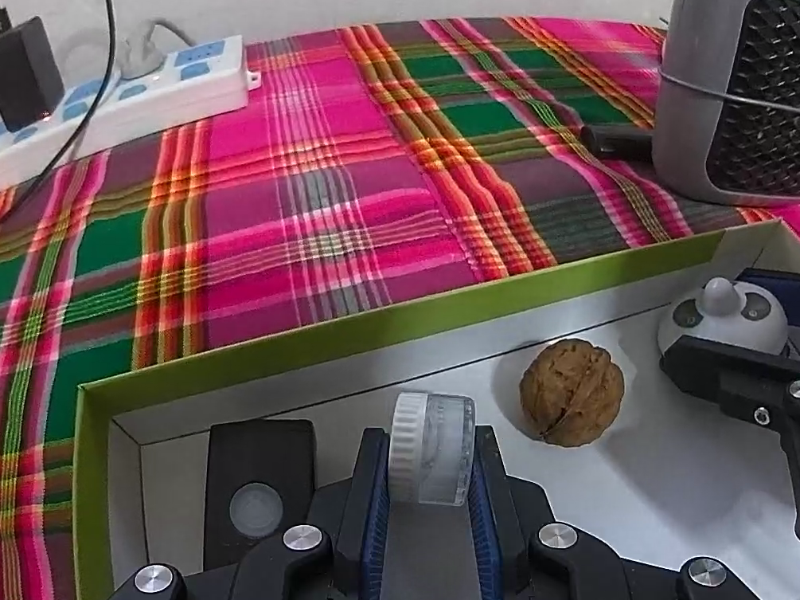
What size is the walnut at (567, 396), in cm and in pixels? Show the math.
Actual size ≈ 3.0 cm
Edge pixels: (538, 434), (606, 349)
Apparent size = √((606 - 538)² + (434 - 349)²) = 109 px
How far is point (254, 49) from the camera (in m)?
0.322
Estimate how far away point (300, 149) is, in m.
0.228
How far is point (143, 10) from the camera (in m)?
0.316
